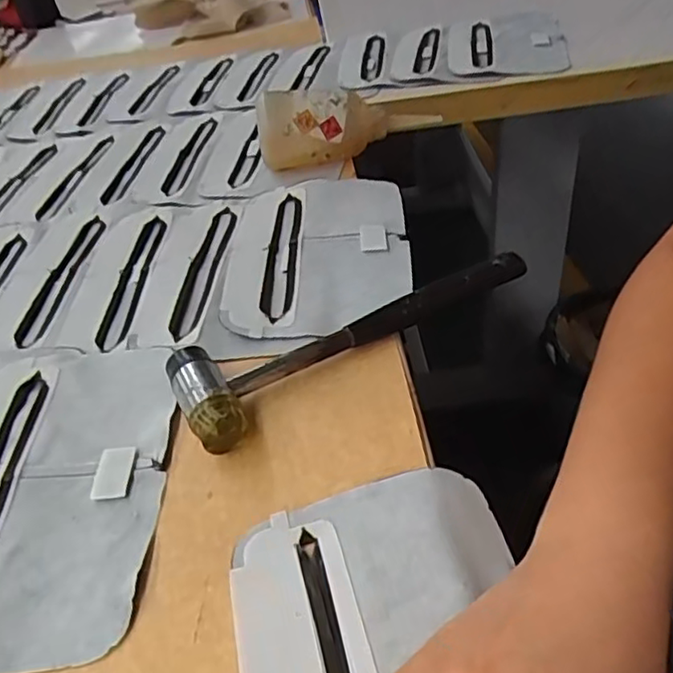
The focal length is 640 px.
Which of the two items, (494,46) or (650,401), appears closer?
(650,401)

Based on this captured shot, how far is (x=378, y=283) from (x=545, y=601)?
259 millimetres

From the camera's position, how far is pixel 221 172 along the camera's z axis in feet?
1.91

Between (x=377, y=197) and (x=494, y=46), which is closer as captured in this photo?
(x=377, y=197)

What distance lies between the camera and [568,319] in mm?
1104

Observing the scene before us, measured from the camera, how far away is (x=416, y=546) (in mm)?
287

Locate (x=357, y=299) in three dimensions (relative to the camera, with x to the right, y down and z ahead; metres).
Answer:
(0.014, -0.025, 0.431)

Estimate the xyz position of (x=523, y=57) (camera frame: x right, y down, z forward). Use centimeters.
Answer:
(20.7, -30.9, 70.8)

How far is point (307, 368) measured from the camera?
15.11 inches

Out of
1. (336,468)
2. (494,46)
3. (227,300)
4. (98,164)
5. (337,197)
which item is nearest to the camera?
(336,468)

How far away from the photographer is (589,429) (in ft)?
0.96

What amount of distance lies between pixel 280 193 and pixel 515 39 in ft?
1.26

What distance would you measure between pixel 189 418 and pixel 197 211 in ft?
0.84

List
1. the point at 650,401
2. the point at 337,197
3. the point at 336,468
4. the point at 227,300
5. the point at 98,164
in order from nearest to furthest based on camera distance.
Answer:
the point at 650,401 → the point at 336,468 → the point at 227,300 → the point at 337,197 → the point at 98,164

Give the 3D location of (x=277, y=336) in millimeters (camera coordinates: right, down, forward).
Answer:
(-38, 0, 408)

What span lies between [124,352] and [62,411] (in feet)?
0.18

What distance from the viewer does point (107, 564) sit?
0.30 metres

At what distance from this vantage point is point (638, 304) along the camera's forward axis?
33.3 centimetres

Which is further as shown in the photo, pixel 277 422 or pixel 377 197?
pixel 377 197

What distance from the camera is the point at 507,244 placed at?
99.8 cm

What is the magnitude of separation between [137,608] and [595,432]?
0.723 ft

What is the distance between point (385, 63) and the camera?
719mm

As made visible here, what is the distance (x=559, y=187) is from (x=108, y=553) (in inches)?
33.53
